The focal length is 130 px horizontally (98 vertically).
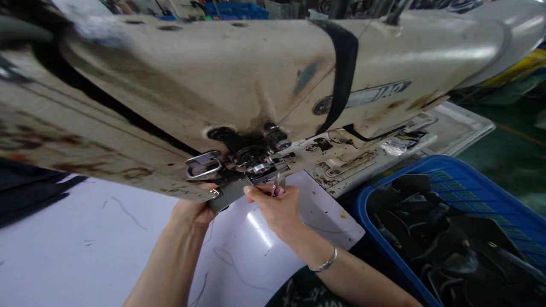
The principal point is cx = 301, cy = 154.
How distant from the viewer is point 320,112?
0.111 m

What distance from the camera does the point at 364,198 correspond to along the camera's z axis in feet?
1.249

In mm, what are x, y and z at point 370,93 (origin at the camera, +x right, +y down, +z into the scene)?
(60, -70, 116)

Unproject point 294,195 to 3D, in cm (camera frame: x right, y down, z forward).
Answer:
(-1.2, 9.6, 22.8)

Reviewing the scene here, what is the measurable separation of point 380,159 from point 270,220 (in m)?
0.452

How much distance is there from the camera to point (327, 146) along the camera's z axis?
1.050 ft

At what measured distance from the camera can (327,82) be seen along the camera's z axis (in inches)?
3.43

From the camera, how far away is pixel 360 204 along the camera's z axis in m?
0.368

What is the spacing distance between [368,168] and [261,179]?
0.371m

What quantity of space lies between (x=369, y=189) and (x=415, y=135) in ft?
1.303

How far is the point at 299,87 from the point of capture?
0.080 meters

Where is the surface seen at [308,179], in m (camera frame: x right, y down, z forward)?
(0.020, 0.104, 0.411)

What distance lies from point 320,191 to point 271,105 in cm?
36.8

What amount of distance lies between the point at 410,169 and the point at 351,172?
0.196 metres

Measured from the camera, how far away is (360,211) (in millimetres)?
361

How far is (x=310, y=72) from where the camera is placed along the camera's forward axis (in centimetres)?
7.6

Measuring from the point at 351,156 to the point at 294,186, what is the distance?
0.226 metres

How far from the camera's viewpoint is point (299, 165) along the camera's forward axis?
0.990 feet
